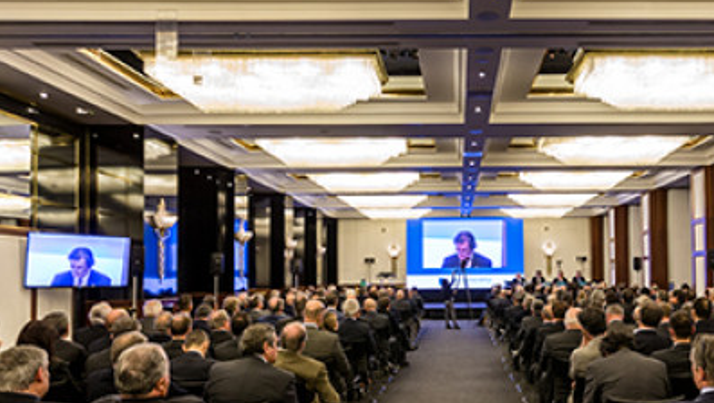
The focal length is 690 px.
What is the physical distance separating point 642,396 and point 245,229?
12.2 m

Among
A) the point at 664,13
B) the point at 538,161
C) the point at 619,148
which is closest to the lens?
the point at 664,13

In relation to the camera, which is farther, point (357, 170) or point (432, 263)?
point (432, 263)

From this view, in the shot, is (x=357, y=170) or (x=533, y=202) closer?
(x=357, y=170)

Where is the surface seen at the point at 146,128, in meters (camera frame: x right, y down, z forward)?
(-2.90, -1.00, 10.36)

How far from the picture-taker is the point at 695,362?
9.01 ft

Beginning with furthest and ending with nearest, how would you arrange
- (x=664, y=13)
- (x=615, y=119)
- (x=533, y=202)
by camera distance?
(x=533, y=202)
(x=615, y=119)
(x=664, y=13)

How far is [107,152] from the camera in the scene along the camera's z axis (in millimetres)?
10193

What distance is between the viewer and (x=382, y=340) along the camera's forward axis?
28.2ft

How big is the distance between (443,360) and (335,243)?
16517 millimetres

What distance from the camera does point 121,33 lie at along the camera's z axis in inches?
246

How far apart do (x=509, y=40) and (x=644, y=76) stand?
1.38 metres

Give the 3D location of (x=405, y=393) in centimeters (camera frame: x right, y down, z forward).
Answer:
(59, 229, 806)

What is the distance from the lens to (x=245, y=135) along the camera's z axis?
1046 centimetres

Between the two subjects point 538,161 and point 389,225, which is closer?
point 538,161

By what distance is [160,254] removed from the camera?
38.0 ft

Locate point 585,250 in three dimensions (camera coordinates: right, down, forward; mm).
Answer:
(9281, 1983, 26798)

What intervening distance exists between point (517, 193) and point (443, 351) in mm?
6625

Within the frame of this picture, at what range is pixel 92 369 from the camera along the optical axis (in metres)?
4.89

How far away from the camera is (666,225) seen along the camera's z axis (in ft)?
54.4

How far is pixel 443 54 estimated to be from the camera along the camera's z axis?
7443mm

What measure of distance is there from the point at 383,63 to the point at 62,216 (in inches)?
183

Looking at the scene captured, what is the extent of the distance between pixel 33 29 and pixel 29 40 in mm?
335
